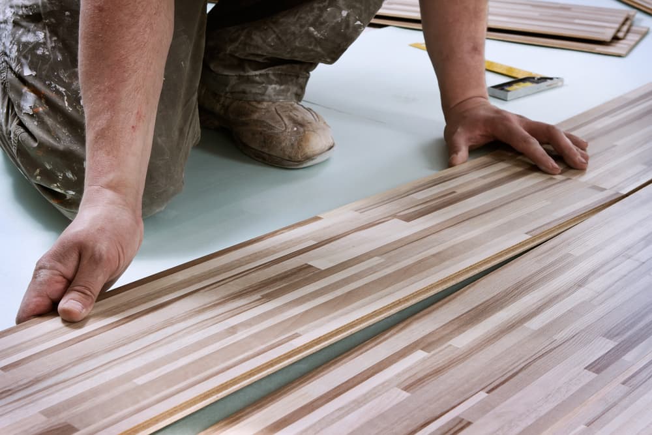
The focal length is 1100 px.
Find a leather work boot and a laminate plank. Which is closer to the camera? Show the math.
Leather work boot: pixel (269, 128), depth ≈ 145.7 cm
Laminate plank: pixel (546, 41), depth ≈ 203.7 cm
Compare the depths: 145.7 < 203.7
Answer: leather work boot
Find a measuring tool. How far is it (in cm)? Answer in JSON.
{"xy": [514, 85], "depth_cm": 171.3}
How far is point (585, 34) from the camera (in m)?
2.019
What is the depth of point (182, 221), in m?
1.312
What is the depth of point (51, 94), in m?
1.280
